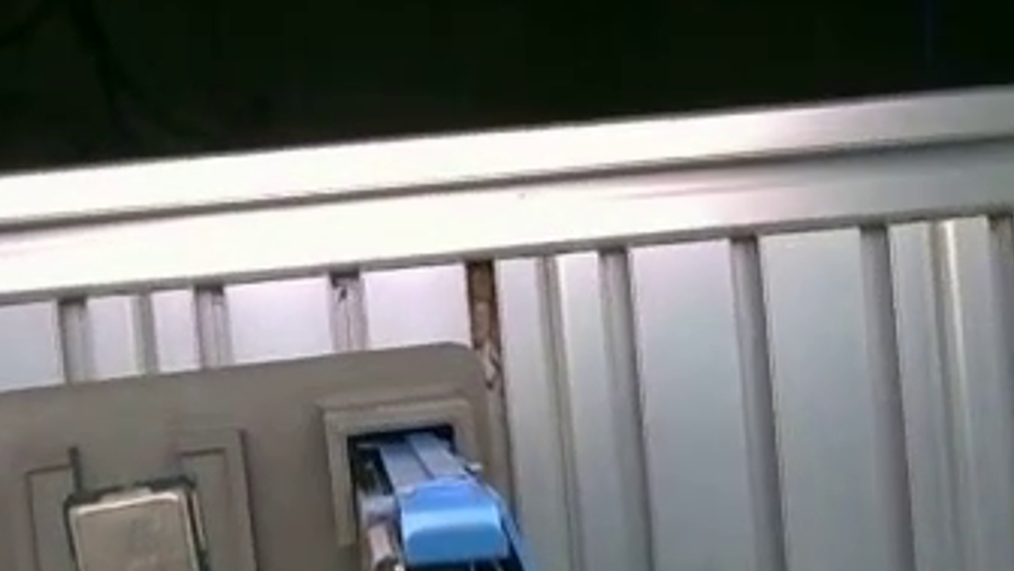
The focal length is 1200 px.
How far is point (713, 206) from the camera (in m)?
0.356
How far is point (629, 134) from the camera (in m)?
0.354
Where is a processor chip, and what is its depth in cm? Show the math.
Location: (134, 536)
Endpoints: (78, 561), (200, 541)
Size in the image = √((200 − 78)² + (561 − 541)²) = 124 px
Physical size ≈ 3.4 cm
Distance from the camera = focal length × physical size / size in the image = 1200 × 3.4 / 124 = 32.9 cm
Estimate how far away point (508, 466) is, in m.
0.354
